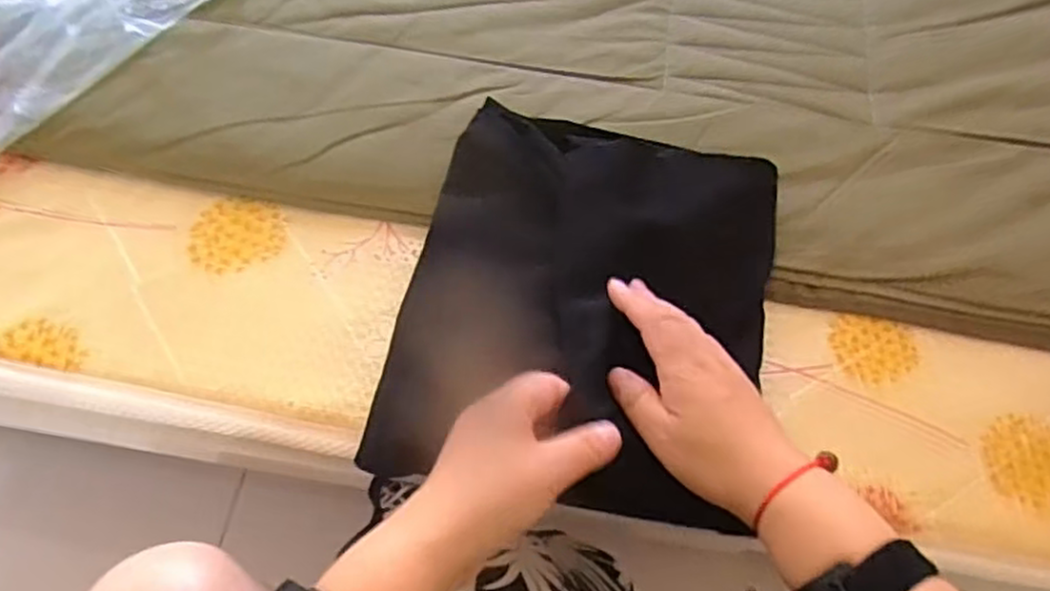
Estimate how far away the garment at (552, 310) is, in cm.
49.0
